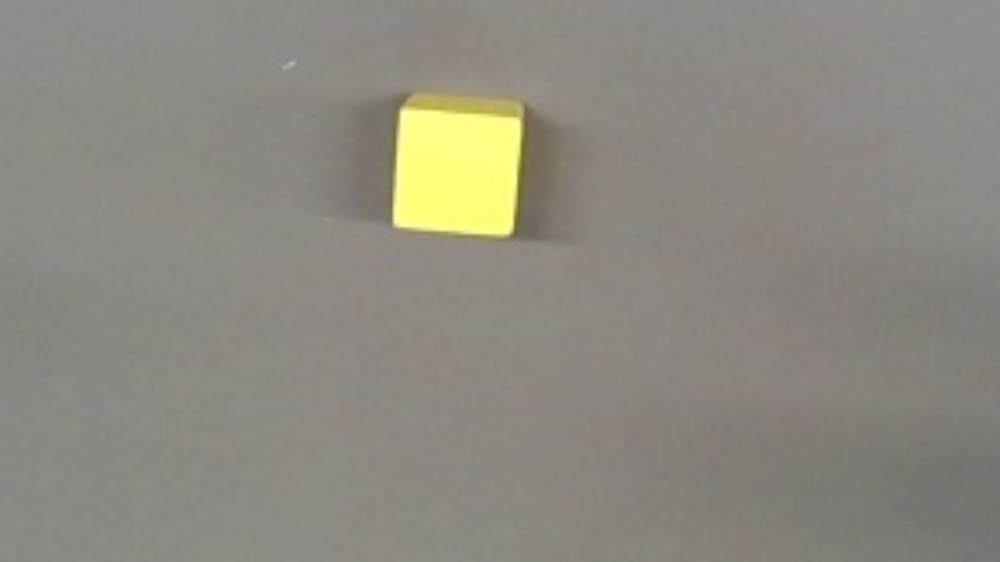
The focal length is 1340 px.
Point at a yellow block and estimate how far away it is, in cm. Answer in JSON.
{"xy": [460, 146], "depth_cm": 54.3}
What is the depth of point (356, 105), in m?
0.585
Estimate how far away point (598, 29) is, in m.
0.576
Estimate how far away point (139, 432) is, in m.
0.620
